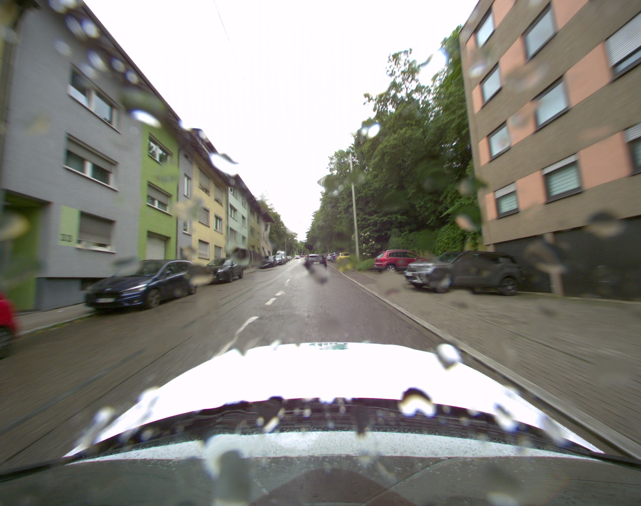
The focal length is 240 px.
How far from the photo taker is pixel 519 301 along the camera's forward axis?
7.55 m

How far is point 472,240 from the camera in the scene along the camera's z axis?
15.3 m

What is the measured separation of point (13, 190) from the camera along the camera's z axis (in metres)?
6.90

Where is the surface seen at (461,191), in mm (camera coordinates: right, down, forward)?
(9594, -4171, 16842)

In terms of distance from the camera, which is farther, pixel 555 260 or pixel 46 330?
pixel 555 260

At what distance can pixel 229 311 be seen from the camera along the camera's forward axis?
683cm

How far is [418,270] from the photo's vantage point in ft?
28.9

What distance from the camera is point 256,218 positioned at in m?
38.1

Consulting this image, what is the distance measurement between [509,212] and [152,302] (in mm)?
14156

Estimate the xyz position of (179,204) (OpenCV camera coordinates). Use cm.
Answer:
(-956, -308, 1575)

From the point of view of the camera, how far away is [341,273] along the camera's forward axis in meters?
18.6

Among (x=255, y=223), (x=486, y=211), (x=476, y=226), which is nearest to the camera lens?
(x=486, y=211)

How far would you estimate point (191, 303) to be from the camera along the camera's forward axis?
327 inches

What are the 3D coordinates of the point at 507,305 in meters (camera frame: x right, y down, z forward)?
(5.12, 1.48, 6.71)

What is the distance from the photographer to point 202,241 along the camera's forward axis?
19.3m

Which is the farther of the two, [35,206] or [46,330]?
[35,206]

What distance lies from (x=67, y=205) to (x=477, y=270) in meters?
14.7

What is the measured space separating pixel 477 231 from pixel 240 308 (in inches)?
571

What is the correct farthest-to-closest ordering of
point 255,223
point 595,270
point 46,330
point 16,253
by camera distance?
point 255,223
point 16,253
point 595,270
point 46,330

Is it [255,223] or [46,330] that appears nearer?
[46,330]

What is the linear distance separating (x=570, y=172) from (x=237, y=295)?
40.6 ft

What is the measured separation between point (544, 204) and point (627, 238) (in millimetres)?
2554

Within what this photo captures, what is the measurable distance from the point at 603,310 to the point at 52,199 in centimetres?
1636
